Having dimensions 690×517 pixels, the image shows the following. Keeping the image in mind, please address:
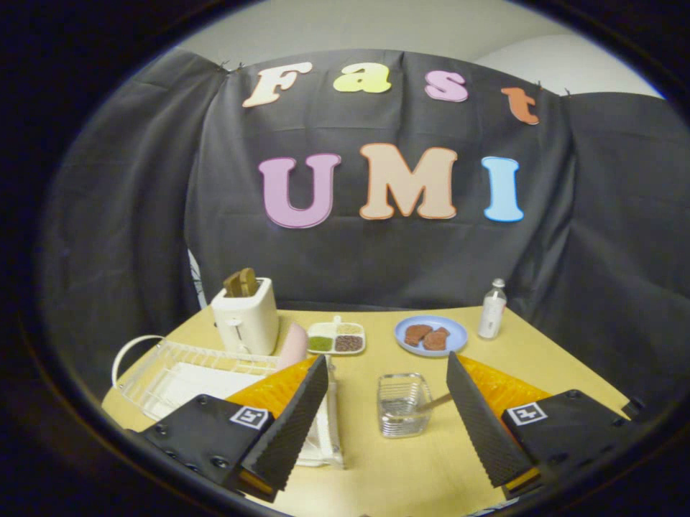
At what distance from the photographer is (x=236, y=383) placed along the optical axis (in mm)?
412

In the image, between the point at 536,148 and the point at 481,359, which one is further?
the point at 536,148

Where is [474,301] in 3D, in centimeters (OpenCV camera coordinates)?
(53.8, 21.1, 87.0)

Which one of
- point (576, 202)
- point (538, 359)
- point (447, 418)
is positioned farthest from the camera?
point (576, 202)

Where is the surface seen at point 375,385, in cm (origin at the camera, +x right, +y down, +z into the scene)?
(5.2, 30.7, 42.8)

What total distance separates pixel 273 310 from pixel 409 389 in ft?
1.52

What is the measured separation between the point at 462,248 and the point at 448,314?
1.031 ft

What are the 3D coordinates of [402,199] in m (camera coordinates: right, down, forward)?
(0.212, -0.258, 0.849)

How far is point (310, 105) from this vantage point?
0.77m

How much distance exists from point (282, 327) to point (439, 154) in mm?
932

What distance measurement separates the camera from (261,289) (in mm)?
619

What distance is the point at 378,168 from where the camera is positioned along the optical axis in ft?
2.73

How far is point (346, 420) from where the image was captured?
0.33 meters

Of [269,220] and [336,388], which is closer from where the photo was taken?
[336,388]

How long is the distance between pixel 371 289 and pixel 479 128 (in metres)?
0.92

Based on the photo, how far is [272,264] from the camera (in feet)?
3.00

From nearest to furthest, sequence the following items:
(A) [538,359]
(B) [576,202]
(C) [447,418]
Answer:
1. (C) [447,418]
2. (A) [538,359]
3. (B) [576,202]

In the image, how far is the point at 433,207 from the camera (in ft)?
2.77

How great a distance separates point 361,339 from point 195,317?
0.64m

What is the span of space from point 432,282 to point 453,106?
896 mm

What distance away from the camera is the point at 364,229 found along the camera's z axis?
2.893 ft

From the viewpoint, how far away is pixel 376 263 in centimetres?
90.5
